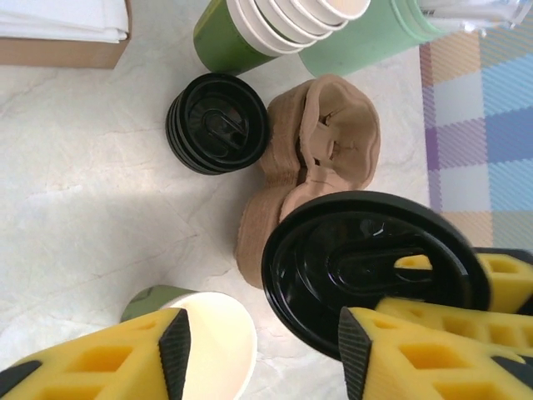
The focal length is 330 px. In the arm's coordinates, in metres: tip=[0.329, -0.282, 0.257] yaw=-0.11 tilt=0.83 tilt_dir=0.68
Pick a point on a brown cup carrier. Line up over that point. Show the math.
Brown cup carrier: at (322, 150)
Spot straight below the gripper: (95, 264)
Offset right in the image ~ 0.207 m
Offset up in the image ~ 0.115 m
Image right, in the arm's axes = (cos(yaw), sin(yaw)) = (cos(-0.11), sin(-0.11)) = (0.994, -0.110)
Image up, in the arm's axes = (-sin(yaw), cos(yaw)) = (0.110, 0.994)
Move = offset right * image right + offset up * image up = 0.207 * (0.994, -0.110) + 0.115 * (0.110, 0.994) = (0.218, 0.092) m
New position = tip + move = (0.329, -0.282) + (0.218, 0.092) = (0.547, -0.190) m
Distance to move = sqrt(0.218**2 + 0.092**2) = 0.237 m
Lined up before the move (within 0.02 m)? 0.237 >= 0.02, so no
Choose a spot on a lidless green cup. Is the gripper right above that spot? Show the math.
Lidless green cup: at (393, 27)
Spot straight below the gripper: (95, 264)
Offset right in the image ~ 0.246 m
Offset up in the image ~ 0.239 m
Image right, in the arm's axes = (cos(yaw), sin(yaw)) = (cos(-0.11), sin(-0.11)) = (0.994, -0.110)
Image up, in the arm's axes = (-sin(yaw), cos(yaw)) = (0.110, 0.994)
Move = offset right * image right + offset up * image up = 0.246 * (0.994, -0.110) + 0.239 * (0.110, 0.994) = (0.271, 0.211) m
New position = tip + move = (0.329, -0.282) + (0.271, 0.211) = (0.600, -0.071) m
Distance to move = sqrt(0.271**2 + 0.211**2) = 0.343 m
Lined up (within 0.02 m)? 0.343 >= 0.02, so no
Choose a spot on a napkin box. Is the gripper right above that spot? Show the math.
Napkin box: at (17, 52)
Spot straight below the gripper: (95, 264)
Offset right in the image ~ -0.063 m
Offset up in the image ~ 0.155 m
Image right, in the arm's axes = (cos(yaw), sin(yaw)) = (cos(-0.11), sin(-0.11)) = (0.994, -0.110)
Image up, in the arm's axes = (-sin(yaw), cos(yaw)) = (0.110, 0.994)
Move = offset right * image right + offset up * image up = -0.063 * (0.994, -0.110) + 0.155 * (0.110, 0.994) = (-0.046, 0.161) m
New position = tip + move = (0.329, -0.282) + (-0.046, 0.161) = (0.283, -0.121) m
Distance to move = sqrt((-0.046)**2 + 0.161**2) = 0.167 m
Lined up (within 0.02 m)? 0.167 >= 0.02, so no
